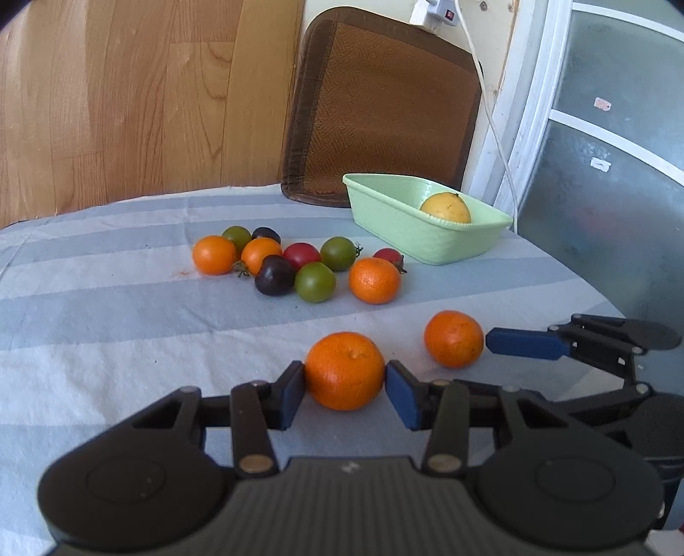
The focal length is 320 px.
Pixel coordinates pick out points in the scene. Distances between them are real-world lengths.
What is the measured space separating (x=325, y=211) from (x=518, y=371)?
303 mm

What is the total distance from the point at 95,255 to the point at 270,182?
0.988 feet

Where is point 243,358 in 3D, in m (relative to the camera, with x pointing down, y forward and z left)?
(0.037, 0.174, 0.061)

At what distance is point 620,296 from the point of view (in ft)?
1.41

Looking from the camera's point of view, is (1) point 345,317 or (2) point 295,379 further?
(1) point 345,317

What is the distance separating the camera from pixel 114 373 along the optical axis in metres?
0.14

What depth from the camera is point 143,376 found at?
0.14 metres

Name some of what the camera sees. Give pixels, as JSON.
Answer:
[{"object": "white cable", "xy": [490, 117]}]

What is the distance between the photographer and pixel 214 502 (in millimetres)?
45

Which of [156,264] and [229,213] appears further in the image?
[229,213]

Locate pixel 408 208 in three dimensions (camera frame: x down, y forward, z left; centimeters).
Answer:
(-8.1, 28.9, -5.4)

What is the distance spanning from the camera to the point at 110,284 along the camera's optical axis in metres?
0.20

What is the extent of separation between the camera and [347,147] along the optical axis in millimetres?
471

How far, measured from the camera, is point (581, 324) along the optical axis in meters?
0.17

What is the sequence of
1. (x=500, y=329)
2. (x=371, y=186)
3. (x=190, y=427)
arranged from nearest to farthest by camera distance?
(x=190, y=427)
(x=500, y=329)
(x=371, y=186)

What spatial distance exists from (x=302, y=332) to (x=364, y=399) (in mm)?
74

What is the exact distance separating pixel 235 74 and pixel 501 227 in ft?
1.30

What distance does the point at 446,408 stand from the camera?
0.09 meters
